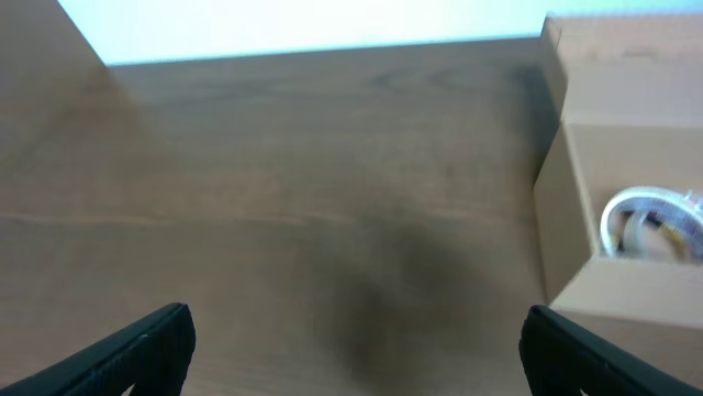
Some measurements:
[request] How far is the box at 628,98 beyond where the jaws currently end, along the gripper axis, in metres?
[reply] Approx. 0.256 metres.
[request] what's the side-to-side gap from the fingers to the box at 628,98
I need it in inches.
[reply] Something like 9.7 inches right.
